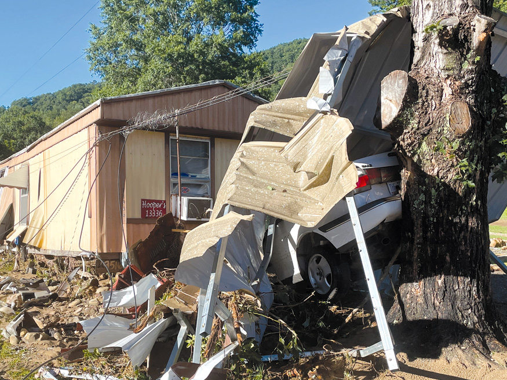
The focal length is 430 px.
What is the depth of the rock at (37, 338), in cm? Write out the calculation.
Edge pixels: (22, 340), (53, 338)
Real size ≈ 40.2 cm
Apparent size = sqrt((53 - 22)^2 + (340 - 338)^2) = 31 px
Depth = focal length * real size / apparent size = 430 * 40.2 / 31 = 557.6 cm
